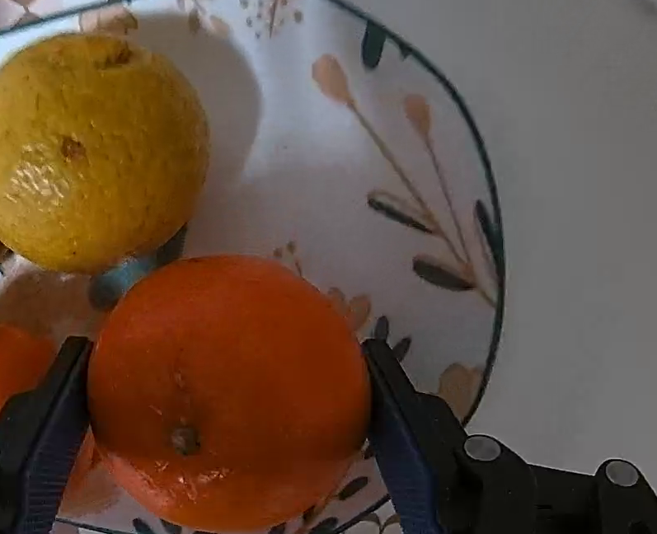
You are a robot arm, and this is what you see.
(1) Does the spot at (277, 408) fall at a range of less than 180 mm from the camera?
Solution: Yes.
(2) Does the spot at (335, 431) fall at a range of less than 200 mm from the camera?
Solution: Yes.
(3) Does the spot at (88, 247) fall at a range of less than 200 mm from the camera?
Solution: Yes.
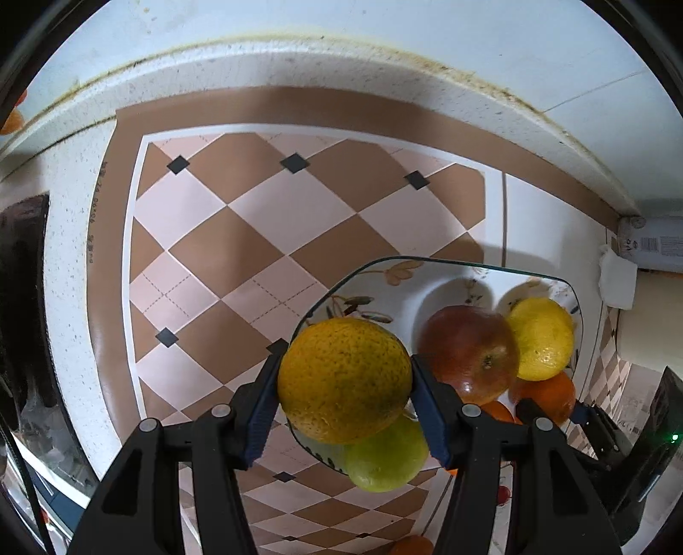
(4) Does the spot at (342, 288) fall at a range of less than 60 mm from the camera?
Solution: No.
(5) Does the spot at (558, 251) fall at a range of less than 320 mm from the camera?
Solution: Yes.
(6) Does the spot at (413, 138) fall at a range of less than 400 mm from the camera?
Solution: Yes.
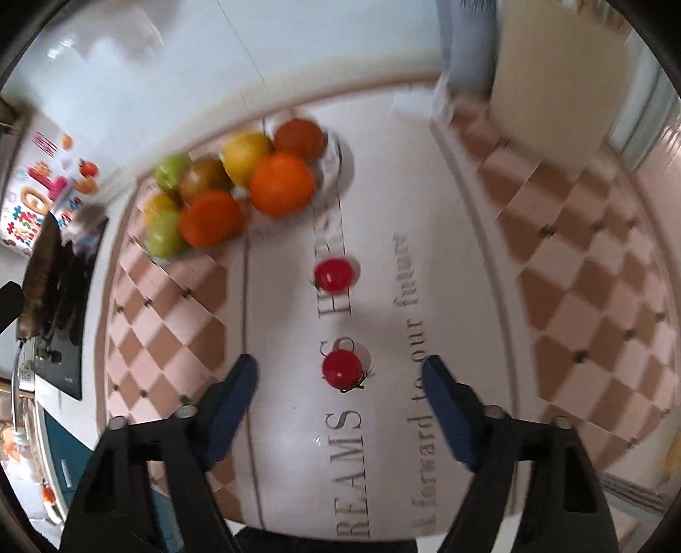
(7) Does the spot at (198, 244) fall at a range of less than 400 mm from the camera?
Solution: Yes.
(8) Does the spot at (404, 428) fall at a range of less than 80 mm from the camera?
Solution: No.
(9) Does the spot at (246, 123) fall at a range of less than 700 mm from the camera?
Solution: Yes.
